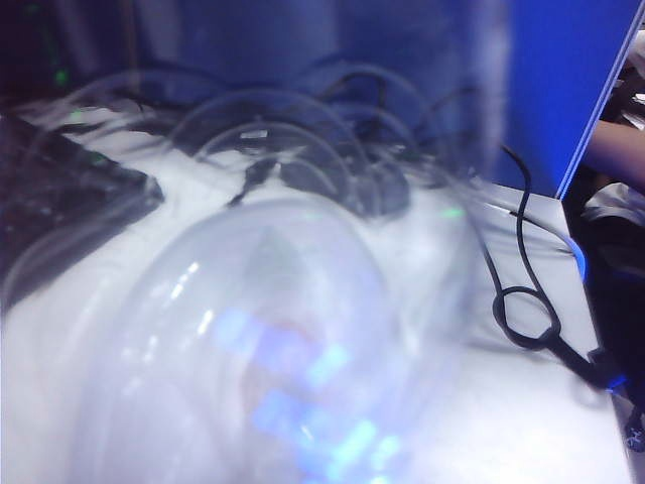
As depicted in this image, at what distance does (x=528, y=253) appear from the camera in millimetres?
336

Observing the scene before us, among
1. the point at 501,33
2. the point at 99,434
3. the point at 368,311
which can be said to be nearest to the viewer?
the point at 99,434

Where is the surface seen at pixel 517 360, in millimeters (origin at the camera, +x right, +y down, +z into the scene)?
(102, 64, 252)

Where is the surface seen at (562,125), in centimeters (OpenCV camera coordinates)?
(18.9, -9.6, 37.6)

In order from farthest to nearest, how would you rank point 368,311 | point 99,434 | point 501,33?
point 501,33, point 368,311, point 99,434

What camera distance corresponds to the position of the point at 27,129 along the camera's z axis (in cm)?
30.0

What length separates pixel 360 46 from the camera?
0.380 m

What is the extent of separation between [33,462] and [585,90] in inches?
16.09

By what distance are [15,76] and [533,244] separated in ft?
1.705

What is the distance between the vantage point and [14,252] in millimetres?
225

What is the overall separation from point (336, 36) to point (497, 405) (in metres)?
0.305

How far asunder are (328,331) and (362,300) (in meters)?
0.029

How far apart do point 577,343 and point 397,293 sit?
0.109 metres

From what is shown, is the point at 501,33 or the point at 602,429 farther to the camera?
the point at 501,33

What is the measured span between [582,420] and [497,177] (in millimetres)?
241

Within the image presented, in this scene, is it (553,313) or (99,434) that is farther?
(553,313)

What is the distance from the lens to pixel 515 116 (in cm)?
38.3

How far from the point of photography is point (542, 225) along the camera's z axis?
1.208 feet

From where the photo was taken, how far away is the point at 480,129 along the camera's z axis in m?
0.397

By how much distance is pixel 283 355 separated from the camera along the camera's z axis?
0.209 m

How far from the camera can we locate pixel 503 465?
201 millimetres

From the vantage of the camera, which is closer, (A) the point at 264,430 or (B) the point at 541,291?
(A) the point at 264,430

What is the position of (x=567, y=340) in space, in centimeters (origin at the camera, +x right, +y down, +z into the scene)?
(13.7, 5.6, 26.6)
